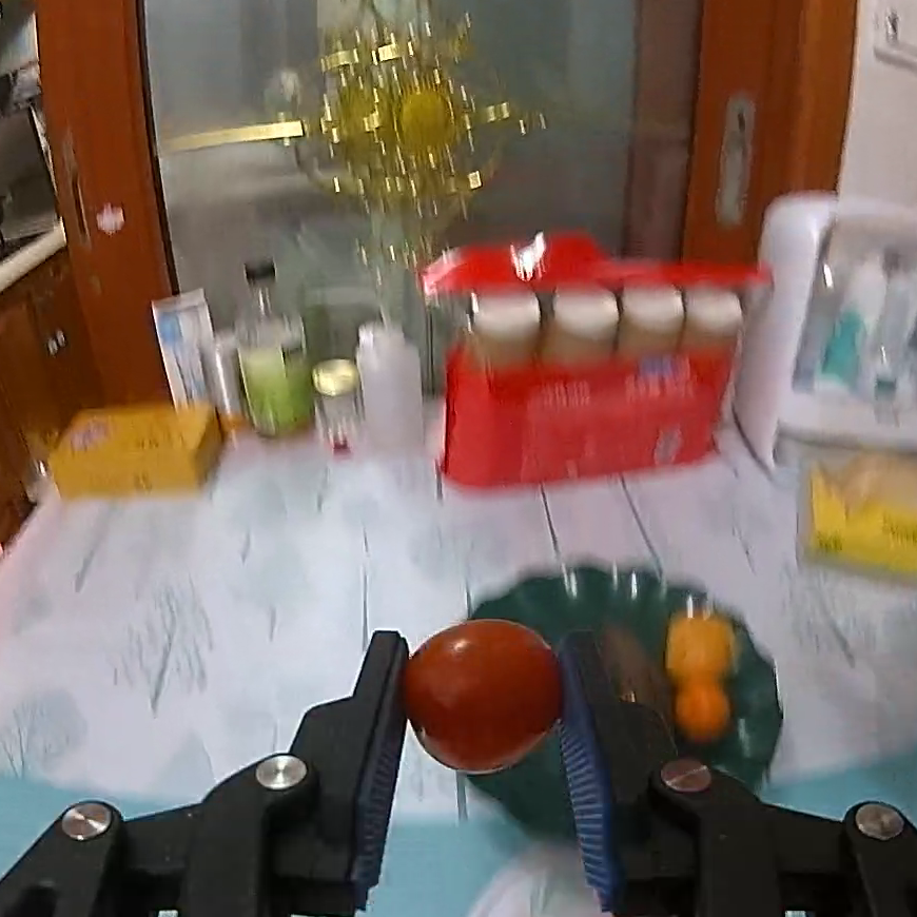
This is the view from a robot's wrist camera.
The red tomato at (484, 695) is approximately 0.03 m in width.
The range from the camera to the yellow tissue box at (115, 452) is 0.59 m.
